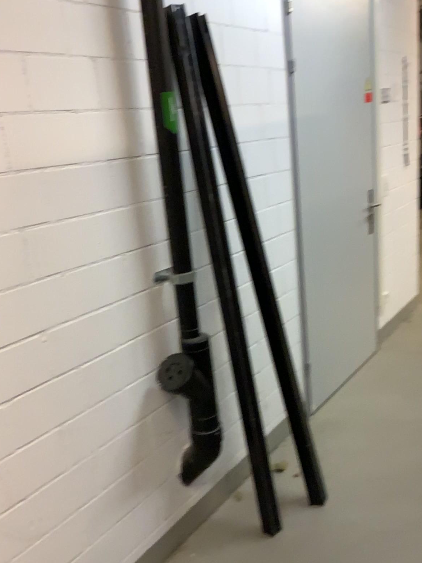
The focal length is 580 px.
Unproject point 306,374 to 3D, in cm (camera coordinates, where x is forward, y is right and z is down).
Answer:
(303, 51, 49)

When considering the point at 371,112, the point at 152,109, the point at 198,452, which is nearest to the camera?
the point at 152,109

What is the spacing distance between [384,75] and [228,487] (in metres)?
2.75

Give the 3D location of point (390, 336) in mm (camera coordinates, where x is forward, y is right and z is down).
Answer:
(4129, 1294, 399)

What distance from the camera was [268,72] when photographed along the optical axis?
101 inches

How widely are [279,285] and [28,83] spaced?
1.56m

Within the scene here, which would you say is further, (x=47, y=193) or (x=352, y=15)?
(x=352, y=15)

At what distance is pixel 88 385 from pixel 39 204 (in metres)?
0.57

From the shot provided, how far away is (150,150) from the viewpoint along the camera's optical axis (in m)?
1.95

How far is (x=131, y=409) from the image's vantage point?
1.97m

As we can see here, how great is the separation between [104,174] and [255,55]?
1.06m

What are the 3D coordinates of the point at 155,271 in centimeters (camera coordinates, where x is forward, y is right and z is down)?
(201, -19, -3)

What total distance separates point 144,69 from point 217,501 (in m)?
1.73

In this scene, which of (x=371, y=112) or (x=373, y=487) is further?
(x=371, y=112)

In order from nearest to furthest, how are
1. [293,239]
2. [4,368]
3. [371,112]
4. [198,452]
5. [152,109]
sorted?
[4,368]
[152,109]
[198,452]
[293,239]
[371,112]

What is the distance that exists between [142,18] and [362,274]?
223 centimetres

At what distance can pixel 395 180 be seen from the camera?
157 inches

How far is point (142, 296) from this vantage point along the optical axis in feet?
6.50

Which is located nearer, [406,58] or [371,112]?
[371,112]

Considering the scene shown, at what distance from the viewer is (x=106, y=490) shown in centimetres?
189

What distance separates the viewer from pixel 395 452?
8.85 ft

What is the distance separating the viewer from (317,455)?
108 inches

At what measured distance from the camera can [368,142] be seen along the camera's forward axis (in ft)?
11.8
